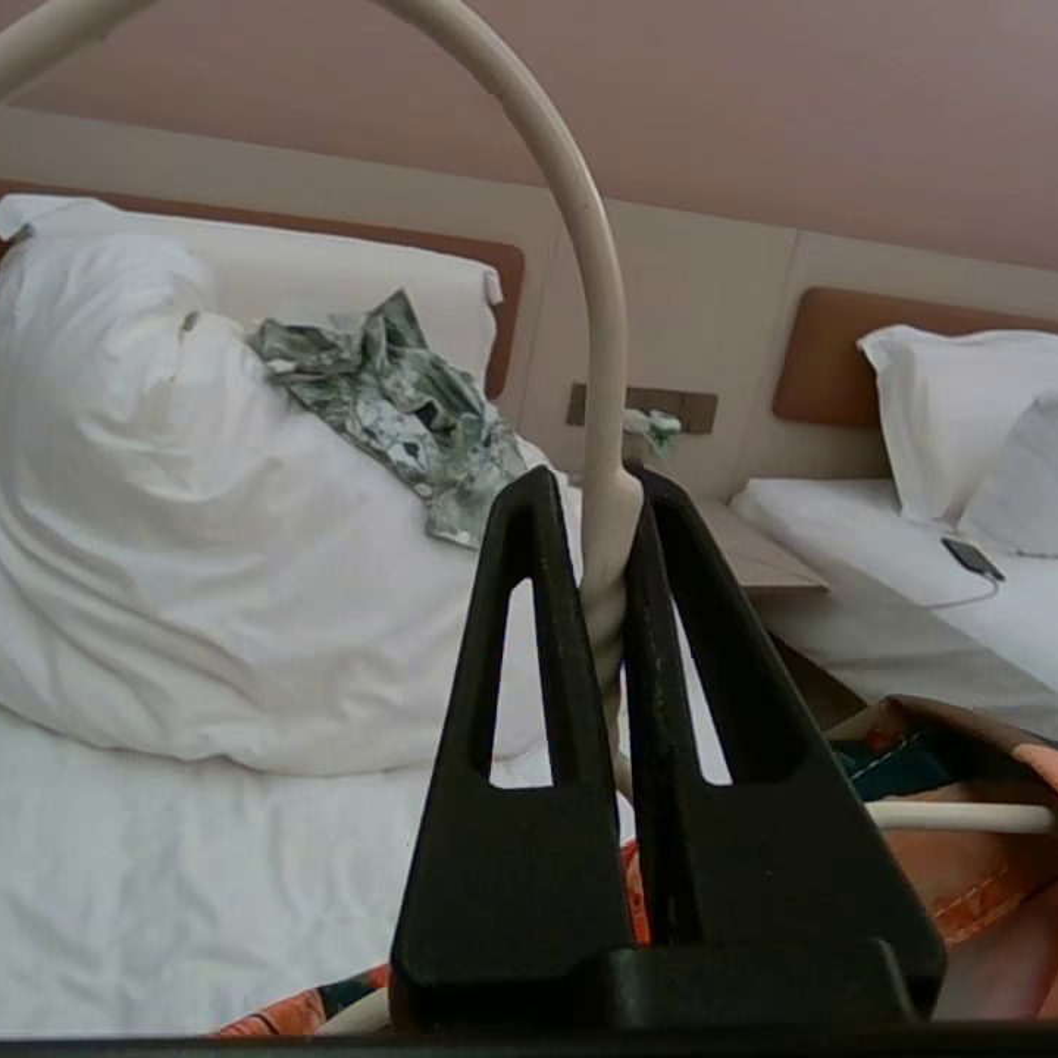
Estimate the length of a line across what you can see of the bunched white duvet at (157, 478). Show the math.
Real span ≈ 45.2 cm
Edge pixels: (48, 727), (229, 318)
Apparent span = √((229 - 48)² + (727 - 318)²) = 447 px
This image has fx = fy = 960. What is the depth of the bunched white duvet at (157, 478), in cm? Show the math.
Distance from the camera = focal length × real span / apparent span = 960 × 45.2 / 447 = 97.1 cm
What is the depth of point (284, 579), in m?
0.911
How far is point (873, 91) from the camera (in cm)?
192.5
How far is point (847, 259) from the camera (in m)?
2.036
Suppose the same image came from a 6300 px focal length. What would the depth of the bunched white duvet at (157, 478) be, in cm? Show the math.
Distance from the camera = focal length × real span / apparent span = 6300 × 45.2 / 447 = 637.0 cm
